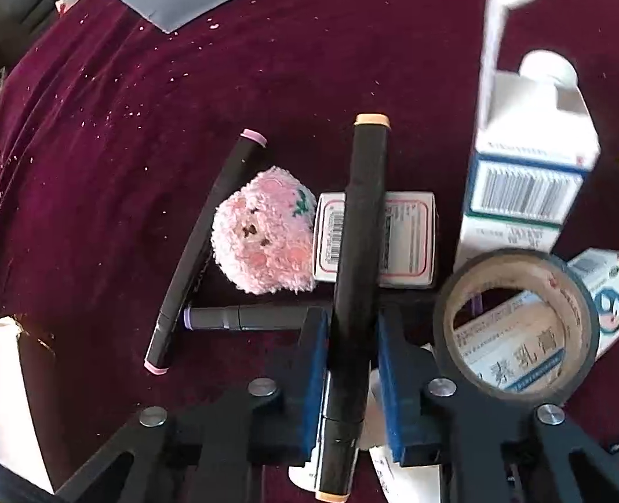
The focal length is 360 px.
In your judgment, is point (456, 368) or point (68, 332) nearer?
point (456, 368)

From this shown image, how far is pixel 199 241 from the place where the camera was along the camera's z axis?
0.185 m

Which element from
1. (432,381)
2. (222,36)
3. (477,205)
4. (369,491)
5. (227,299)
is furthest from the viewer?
(222,36)

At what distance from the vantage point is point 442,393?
0.075 meters

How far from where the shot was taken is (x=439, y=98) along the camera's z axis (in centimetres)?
16.3

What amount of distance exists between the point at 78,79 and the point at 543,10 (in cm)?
41.1

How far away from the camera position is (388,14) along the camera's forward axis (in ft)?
0.587

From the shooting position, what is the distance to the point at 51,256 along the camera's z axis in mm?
259

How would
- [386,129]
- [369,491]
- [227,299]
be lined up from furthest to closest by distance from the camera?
[227,299]
[369,491]
[386,129]

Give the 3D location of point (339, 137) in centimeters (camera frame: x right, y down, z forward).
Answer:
(1.5, -5.9, 17.8)

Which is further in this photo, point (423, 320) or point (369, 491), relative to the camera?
point (369, 491)

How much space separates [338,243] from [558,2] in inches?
8.24

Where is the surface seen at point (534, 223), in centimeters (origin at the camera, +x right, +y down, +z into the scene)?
(7.1, -0.8, 9.7)

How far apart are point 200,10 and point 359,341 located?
266 millimetres

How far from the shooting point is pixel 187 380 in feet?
0.632

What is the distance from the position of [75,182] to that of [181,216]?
14.2cm

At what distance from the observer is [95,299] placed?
23.0 cm

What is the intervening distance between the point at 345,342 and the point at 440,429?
5.4 cm

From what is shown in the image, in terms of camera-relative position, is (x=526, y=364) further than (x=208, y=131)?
No

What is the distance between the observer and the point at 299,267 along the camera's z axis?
0.158m

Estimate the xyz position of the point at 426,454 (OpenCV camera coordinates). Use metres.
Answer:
(0.024, 0.045, 0.066)

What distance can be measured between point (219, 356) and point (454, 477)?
155 millimetres

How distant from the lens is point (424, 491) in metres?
0.111
